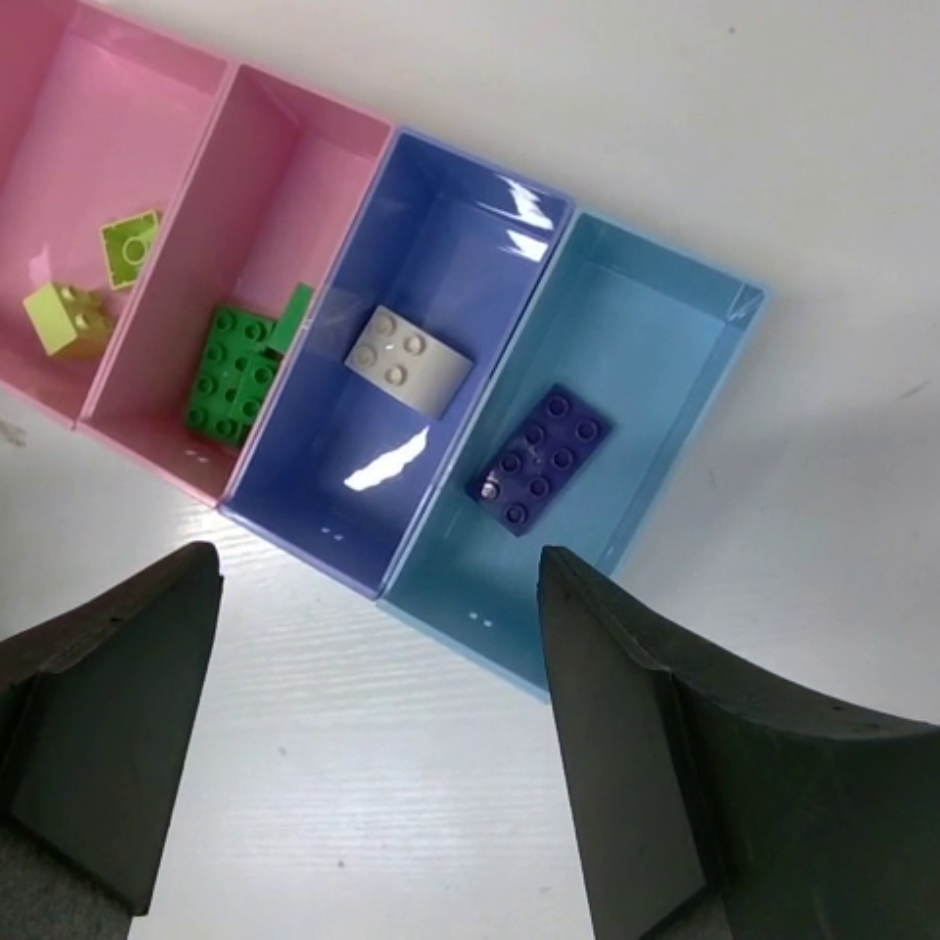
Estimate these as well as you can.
A bar sliding in from the right side of the image would reach which one last, the green lego located at (x=128, y=235) or the dark blue lego located at (x=559, y=435)?
The green lego
Cropping away the upper part of the picture bit by bit, which of the dark blue lego located at (x=559, y=435) or the green lego located at (x=128, y=235) is the last to remain?
The dark blue lego
If a tool must reach the dark blue lego located at (x=559, y=435) from the side not facing the green lego located at (x=128, y=235), is that right or left, from the camera's view?
Right
Suppose the light blue tray located at (x=633, y=324) gets bumped leftward in the photo. Does that move it toward the centre?
Yes
If you convert top-origin pixel y to y-up coordinates using y' = height - y, which has the smaller y', the green lego located at (x=128, y=235) or the dark blue lego located at (x=559, y=435)?
The dark blue lego
